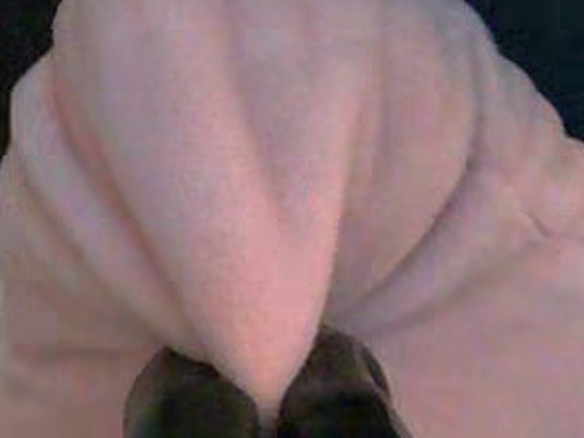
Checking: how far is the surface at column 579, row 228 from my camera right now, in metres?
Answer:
The depth is 0.124 metres.
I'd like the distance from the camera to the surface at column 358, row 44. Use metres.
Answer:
Somewhere near 0.097 metres.
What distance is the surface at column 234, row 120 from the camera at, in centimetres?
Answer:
The depth is 8.6 centimetres.
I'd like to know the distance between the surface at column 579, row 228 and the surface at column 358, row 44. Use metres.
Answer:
Roughly 0.049 metres in a straight line.
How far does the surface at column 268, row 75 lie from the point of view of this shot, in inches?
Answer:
The depth is 3.5 inches.
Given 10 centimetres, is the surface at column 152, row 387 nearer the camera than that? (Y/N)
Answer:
Y
